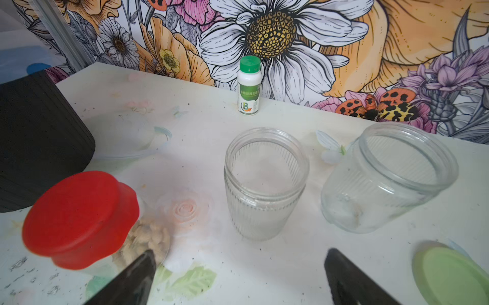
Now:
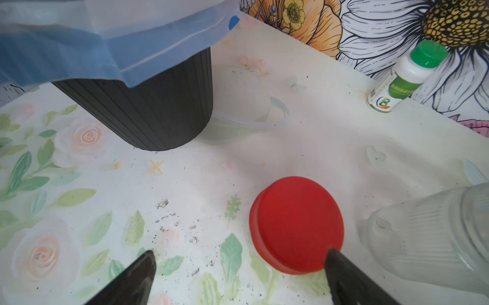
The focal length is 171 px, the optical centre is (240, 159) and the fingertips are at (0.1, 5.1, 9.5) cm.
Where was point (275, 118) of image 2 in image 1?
[157, 143]
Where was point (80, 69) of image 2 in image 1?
out of view
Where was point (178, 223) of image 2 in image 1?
[36, 278]
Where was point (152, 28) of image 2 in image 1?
out of view
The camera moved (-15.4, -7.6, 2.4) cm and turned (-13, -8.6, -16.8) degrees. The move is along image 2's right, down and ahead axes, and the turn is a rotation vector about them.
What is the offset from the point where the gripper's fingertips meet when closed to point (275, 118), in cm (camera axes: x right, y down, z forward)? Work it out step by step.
In image 1: (157, 143)
Lens distortion: small
Without the rotation = (157, 143) rotated by (13, 8.6, 16.8) degrees = (196, 85)
Shift in x = 196 - 275 = -79 px
Pixels from centre = 196 - 240 = -44 px
Depth = (focal length * move right - pixels from centre * move ahead) / shift = (171 * (-15.4) - (-44) * 2.4) / (-79) = (-2633.4 - (-105.6)) / (-79) = -2527.8 / (-79) = 32.0 cm
Right of the camera ~ 6.5 cm
Down from the camera ~ -7.0 cm
From the fingertips = (right, down, depth) - fingertips = (6.5, -7.0, 32.0) - (0.1, 5.1, 9.5) = (6.4, -12.1, 22.5) cm
If I closed now, would that point be between the fingertips? no
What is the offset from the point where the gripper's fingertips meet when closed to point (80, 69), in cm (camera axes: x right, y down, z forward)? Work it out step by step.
In image 1: out of view, so can't triangulate
Depth ~ 9.9 cm
Right of the camera ~ -9.3 cm
Down from the camera ~ -4.9 cm
From the fingertips = (right, down, depth) - fingertips = (-9.3, -4.9, 9.9) - (0.1, 5.1, 9.5) = (-9.4, -10.0, 0.4) cm
If I closed now, would that point be between the fingertips? no
